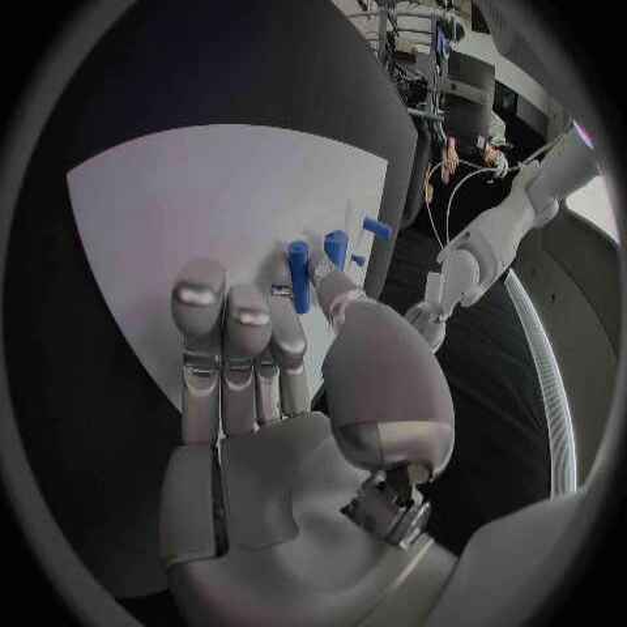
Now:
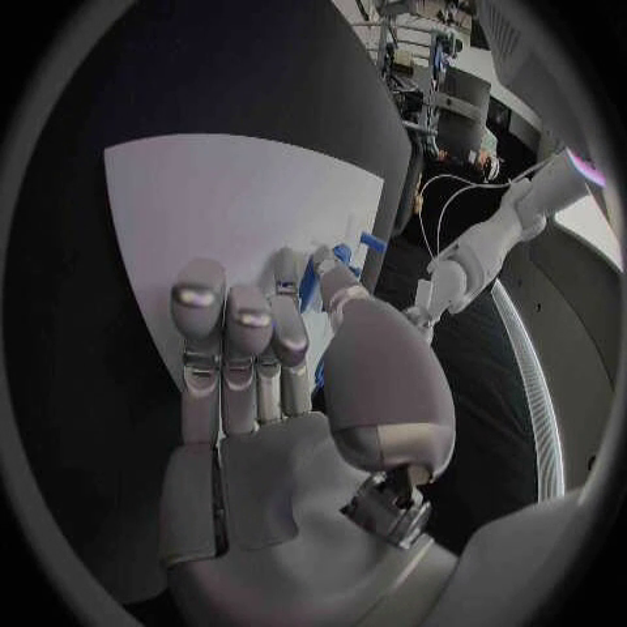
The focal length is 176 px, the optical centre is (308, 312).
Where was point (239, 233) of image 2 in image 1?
[220, 226]
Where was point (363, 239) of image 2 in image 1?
[367, 226]
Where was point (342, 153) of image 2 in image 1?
[339, 135]
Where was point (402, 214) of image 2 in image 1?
[412, 204]
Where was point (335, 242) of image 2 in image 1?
[332, 230]
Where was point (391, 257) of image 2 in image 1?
[400, 250]
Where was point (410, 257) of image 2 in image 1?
[420, 249]
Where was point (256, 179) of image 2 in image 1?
[236, 166]
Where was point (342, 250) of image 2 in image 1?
[342, 239]
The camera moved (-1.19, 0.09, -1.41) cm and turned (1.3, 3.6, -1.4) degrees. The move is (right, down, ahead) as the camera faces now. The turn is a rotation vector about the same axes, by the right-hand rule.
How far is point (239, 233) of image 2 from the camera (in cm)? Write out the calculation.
In image 1: (220, 226)
Lens distortion: too large to triangulate
Depth ≈ 9.8 cm
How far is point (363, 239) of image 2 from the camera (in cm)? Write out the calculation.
In image 1: (367, 226)
Lens distortion: too large to triangulate
Depth ≈ 26.2 cm
